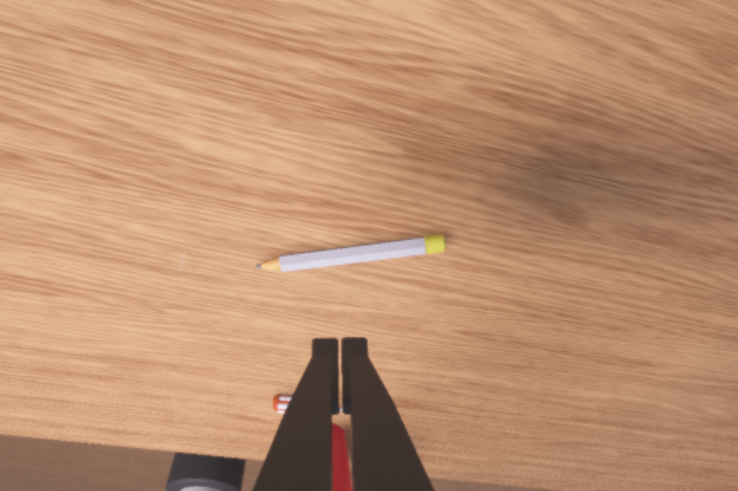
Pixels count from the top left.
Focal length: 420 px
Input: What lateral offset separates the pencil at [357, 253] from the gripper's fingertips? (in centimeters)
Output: 1.1 centimeters right to line up with the pencil at [357, 253].
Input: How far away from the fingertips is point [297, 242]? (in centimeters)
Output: Looks like 12.4 centimeters.
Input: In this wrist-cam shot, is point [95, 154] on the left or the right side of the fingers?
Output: Going by the photo, left.
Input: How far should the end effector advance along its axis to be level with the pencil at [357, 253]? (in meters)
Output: 0.100 meters ahead.
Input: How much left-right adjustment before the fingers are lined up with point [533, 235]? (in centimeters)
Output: Roughly 11.3 centimeters right for point [533, 235].
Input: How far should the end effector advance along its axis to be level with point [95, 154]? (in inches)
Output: About 4.5 inches, forward only.
